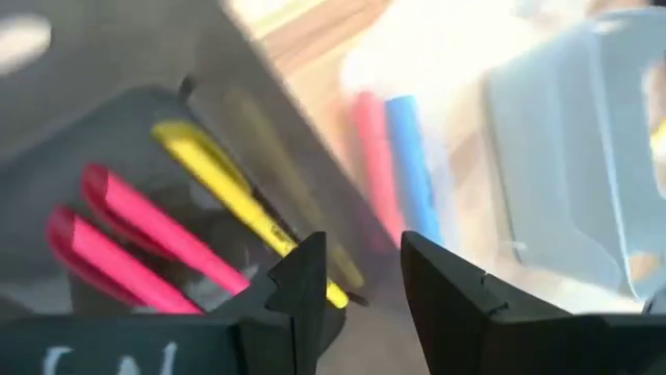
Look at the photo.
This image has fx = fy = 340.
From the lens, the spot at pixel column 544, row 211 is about 23.9 cm away.
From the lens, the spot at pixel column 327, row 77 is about 20.7 cm away.
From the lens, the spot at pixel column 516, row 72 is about 24.7 cm away.
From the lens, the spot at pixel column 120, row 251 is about 14.7 cm away.
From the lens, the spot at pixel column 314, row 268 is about 7.9 cm away.
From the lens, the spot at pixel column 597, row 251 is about 21.6 cm away.
